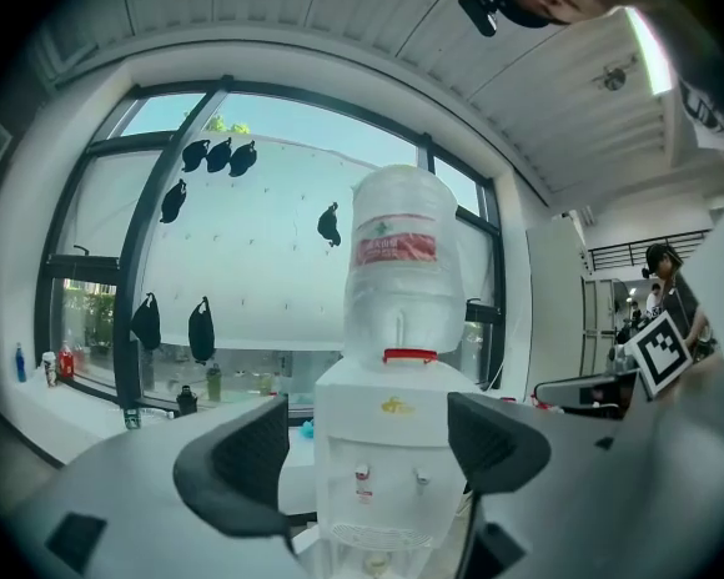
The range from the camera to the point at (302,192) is 1032 mm.
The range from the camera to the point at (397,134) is 1373 mm.
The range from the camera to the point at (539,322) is 1164 mm.
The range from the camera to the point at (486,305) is 1403 mm.
